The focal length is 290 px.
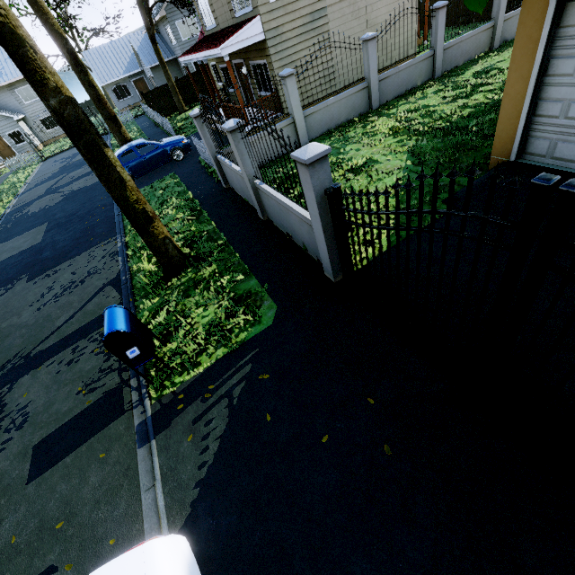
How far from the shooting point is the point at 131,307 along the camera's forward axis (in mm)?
7031

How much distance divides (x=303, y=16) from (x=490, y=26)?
7894 mm

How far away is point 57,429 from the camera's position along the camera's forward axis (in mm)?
5125

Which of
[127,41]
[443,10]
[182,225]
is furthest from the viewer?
[127,41]

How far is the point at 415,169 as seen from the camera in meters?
7.46

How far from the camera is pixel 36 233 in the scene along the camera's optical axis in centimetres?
1321

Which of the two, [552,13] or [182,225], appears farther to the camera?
[182,225]

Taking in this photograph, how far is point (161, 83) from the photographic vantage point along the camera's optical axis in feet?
102

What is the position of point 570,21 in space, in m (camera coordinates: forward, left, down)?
(4.30, -4.22, -3.98)

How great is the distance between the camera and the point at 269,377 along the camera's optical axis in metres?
4.56

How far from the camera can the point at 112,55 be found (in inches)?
1388

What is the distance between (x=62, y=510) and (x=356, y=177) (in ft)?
29.3

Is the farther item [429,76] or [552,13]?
[429,76]

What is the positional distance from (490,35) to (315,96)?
773cm

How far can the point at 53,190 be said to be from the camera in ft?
59.8

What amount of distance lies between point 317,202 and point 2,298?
36.6 ft

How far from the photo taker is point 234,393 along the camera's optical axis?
15.0ft

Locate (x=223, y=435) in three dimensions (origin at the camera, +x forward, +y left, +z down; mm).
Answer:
(4160, 930, 2139)

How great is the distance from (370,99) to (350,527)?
13160 millimetres

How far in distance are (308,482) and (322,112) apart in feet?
37.8

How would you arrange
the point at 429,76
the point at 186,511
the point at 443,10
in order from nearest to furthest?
the point at 186,511, the point at 443,10, the point at 429,76

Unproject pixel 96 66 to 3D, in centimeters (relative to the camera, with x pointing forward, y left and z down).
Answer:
(3478, 2310, -2668)

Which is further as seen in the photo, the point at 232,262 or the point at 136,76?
the point at 136,76
